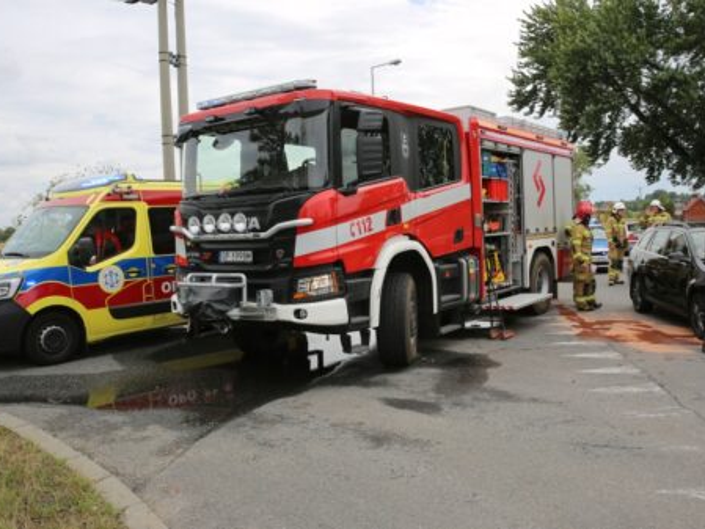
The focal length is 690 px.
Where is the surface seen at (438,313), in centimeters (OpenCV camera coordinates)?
(101, 57, 804)

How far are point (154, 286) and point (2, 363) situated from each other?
2023 millimetres

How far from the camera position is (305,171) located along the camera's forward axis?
649cm

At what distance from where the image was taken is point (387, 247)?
7.11 metres

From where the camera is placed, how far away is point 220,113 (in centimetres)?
713

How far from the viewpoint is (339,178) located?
257 inches

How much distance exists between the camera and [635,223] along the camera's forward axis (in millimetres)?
25336

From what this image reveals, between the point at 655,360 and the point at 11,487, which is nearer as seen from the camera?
the point at 11,487

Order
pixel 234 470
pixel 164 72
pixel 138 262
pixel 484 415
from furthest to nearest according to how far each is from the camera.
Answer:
1. pixel 164 72
2. pixel 138 262
3. pixel 484 415
4. pixel 234 470

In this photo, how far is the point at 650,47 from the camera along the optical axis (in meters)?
22.5

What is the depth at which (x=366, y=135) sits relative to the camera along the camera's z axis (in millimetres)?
6745

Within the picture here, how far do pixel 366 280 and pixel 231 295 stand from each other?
1.33m

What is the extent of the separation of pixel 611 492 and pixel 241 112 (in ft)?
16.0

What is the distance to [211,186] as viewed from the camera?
7.11m

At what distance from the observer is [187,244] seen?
23.8 feet

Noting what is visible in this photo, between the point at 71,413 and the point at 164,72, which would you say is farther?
the point at 164,72

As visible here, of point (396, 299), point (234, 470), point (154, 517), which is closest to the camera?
point (154, 517)

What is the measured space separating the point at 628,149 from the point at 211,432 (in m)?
25.5

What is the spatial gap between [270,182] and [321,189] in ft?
1.76

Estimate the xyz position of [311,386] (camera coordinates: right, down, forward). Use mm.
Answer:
(-407, 1225, 6912)

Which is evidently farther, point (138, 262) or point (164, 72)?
point (164, 72)

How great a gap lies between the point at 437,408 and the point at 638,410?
1662mm

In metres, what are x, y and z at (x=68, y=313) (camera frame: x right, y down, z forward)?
(-3.48, 0.60, 8.57)
